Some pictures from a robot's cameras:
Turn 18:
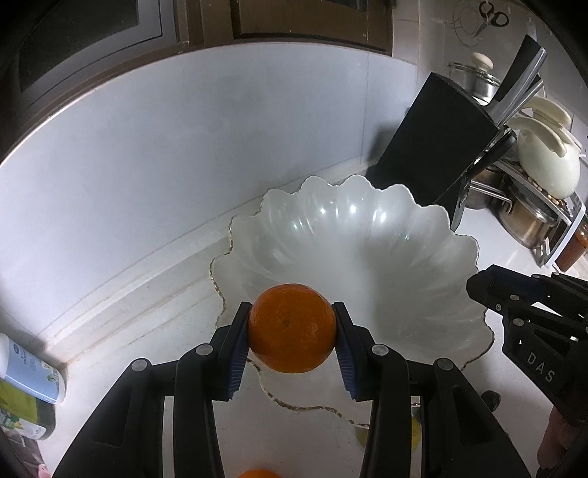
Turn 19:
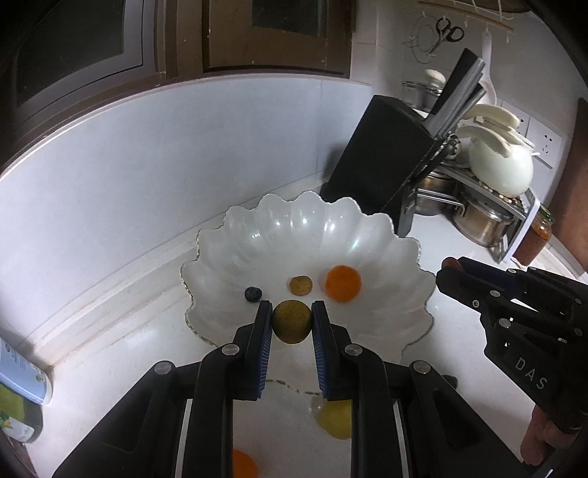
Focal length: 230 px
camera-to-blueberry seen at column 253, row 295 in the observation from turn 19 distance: 10.4in.
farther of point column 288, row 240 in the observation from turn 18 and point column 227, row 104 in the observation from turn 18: Point column 288, row 240 in the observation from turn 18.
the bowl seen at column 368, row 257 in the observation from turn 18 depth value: 10.7in.
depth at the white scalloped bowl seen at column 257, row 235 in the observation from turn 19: 12.6in.
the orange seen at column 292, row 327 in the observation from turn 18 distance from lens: 3.5in.
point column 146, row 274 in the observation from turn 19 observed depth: 9.9in.
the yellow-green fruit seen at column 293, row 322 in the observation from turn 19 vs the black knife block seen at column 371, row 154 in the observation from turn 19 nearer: The yellow-green fruit.
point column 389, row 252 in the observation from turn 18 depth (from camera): 10.8in.
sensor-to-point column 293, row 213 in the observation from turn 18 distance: 10.9in.
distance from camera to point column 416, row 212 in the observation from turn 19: 17.3in.
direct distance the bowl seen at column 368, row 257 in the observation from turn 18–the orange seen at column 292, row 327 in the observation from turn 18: 8.2in.
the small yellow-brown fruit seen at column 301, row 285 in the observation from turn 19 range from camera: 10.6in.
